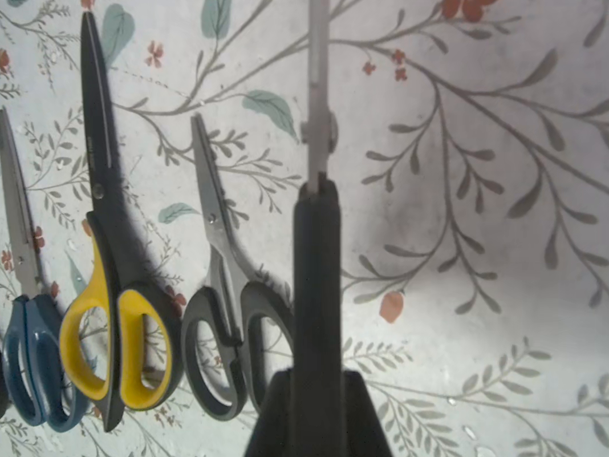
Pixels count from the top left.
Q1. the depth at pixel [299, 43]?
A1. About 12.9cm

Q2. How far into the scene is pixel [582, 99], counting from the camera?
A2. About 9.7cm

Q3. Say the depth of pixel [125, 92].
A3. About 17.2cm

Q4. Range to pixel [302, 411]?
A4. About 7.2cm

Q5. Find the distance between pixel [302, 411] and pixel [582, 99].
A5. About 10.0cm

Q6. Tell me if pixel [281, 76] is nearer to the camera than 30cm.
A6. Yes

